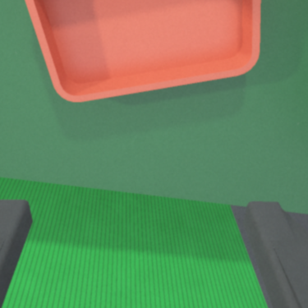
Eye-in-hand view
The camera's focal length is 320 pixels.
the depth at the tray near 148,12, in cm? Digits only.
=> 31.9
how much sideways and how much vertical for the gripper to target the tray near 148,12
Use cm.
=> right by 1.0, up by 0.8
